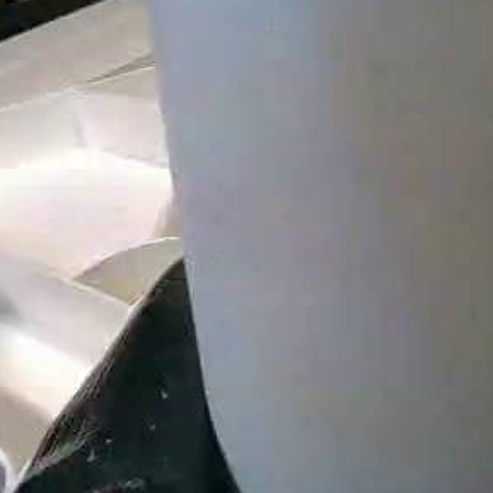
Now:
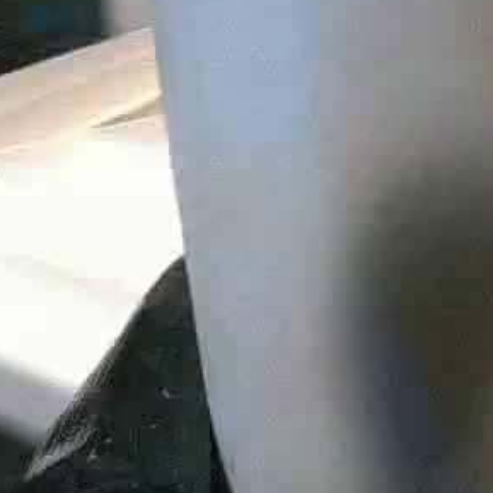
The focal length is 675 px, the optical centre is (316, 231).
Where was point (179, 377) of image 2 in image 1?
on the gripper
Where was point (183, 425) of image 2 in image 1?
on the gripper
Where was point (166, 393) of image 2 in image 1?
on the gripper
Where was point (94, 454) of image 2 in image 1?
on the gripper
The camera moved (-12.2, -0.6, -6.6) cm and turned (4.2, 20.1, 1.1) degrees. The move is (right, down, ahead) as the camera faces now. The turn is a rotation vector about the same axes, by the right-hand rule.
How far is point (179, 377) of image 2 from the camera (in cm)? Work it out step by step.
Match in image 1: it moves with the camera, so can't triangulate
Depth by eye ≈ 6.9 cm
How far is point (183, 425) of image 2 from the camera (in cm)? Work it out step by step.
Match in image 1: it moves with the camera, so can't triangulate
Depth by eye ≈ 6.6 cm
